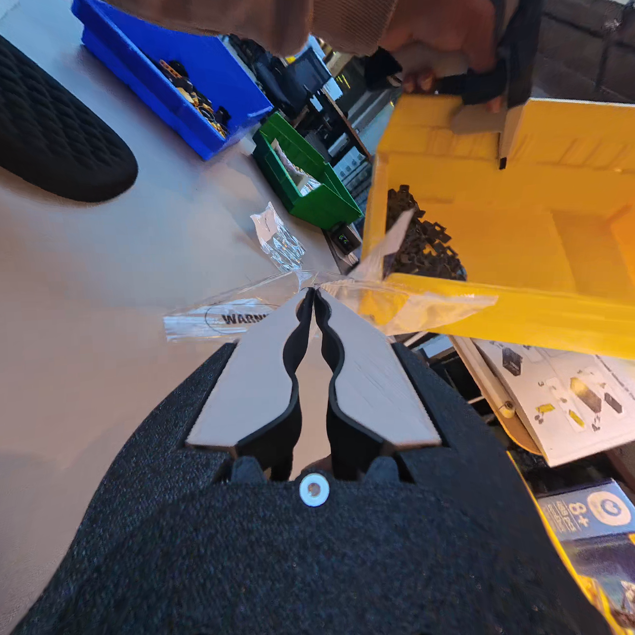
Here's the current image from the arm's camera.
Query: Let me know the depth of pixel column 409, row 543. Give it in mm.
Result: Estimated at 45 mm.
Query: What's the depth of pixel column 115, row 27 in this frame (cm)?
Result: Depth: 32.6 cm.
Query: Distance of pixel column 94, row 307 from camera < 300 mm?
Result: Yes.
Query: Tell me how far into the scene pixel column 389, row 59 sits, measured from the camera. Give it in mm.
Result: Roughly 243 mm from the viewpoint.
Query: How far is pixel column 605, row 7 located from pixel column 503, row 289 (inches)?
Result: I'd say 185.2 in.
